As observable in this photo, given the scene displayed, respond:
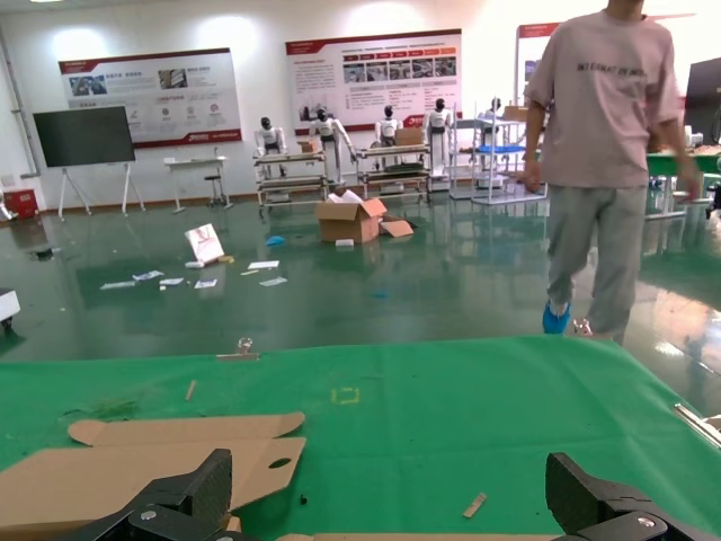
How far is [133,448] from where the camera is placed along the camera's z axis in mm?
530

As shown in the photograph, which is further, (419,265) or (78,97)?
(78,97)

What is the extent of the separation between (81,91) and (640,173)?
24.543 ft

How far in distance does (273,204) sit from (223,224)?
93.7 cm

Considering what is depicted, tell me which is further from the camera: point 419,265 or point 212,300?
point 419,265

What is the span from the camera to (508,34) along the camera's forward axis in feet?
21.345

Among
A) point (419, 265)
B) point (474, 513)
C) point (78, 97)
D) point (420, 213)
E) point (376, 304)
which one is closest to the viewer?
point (474, 513)

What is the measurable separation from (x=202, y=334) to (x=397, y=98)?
5303 mm

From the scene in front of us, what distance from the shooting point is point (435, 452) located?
505 millimetres

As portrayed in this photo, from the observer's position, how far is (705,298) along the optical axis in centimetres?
300.7

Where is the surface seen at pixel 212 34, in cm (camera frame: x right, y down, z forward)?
(-221.4, -351.2, 643.0)

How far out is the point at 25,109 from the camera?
6490mm

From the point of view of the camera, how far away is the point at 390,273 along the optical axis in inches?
147.83

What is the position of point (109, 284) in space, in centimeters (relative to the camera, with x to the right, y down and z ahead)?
(-220.2, 9.8, 381.2)

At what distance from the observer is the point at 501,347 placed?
0.733 m

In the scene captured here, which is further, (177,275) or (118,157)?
(118,157)

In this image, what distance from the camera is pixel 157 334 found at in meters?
2.802

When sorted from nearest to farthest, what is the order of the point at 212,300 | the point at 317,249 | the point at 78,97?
the point at 212,300, the point at 317,249, the point at 78,97

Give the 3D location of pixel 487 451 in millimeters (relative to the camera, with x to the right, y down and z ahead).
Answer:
(142, 203, 501)

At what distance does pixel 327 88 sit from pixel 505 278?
466.6cm

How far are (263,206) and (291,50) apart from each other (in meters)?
2.370

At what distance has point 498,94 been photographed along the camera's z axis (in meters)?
6.791

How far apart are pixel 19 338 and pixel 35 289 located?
1.185 metres
